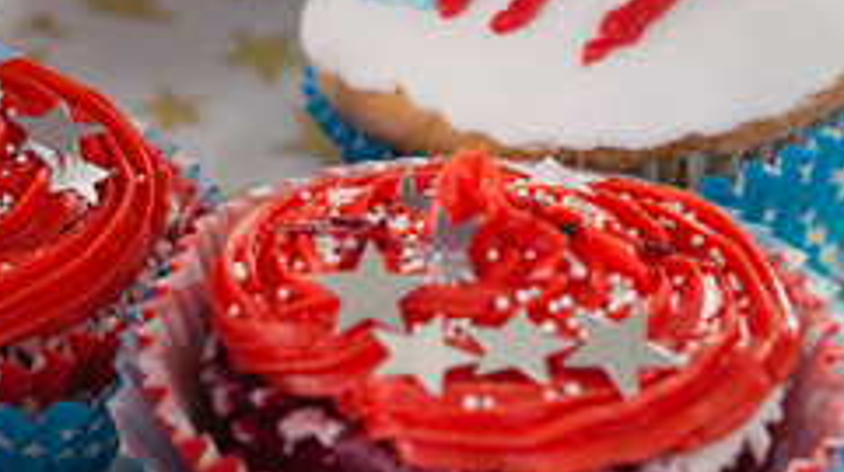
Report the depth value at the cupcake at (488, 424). about 320 millimeters
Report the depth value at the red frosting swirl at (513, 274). about 338 millimeters
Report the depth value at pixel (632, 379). about 322 millimeters
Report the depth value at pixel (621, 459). about 320 millimeters
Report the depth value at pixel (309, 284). about 337 millimeters
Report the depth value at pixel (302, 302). about 337 millimeters
